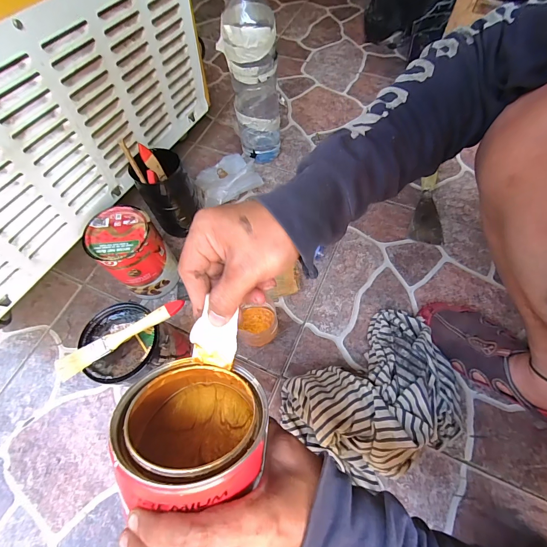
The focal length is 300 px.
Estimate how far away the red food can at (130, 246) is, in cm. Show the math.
Edges: (95, 215), (175, 286)
Actual span across the view ≈ 17.8 cm
Span in the image = √((175 − 95)² + (286 − 215)²) = 107 px
Depth = focal length × actual span / span in the image = 300 × 17.8 / 107 = 49.9 cm
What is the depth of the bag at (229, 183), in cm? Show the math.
Edges: (199, 193), (253, 163)
Actual span across the view ≈ 12.7 cm
Span in the image = √((253 − 199)² + (193 − 163)²) = 62 px
Depth = focal length × actual span / span in the image = 300 × 12.7 / 62 = 61.5 cm
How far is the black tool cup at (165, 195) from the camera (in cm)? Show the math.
Edges: (137, 153), (185, 236)
Actual span across the view ≈ 16.7 cm
Span in the image = √((185 − 137)² + (236 − 153)²) = 96 px
Depth = focal length × actual span / span in the image = 300 × 16.7 / 96 = 52.2 cm
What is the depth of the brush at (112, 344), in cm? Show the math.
Edges: (56, 373), (179, 300)
Actual span across the view ≈ 17.4 cm
Span in the image = √((179 − 56)² + (373 − 300)²) = 143 px
Depth = focal length × actual span / span in the image = 300 × 17.4 / 143 = 36.5 cm
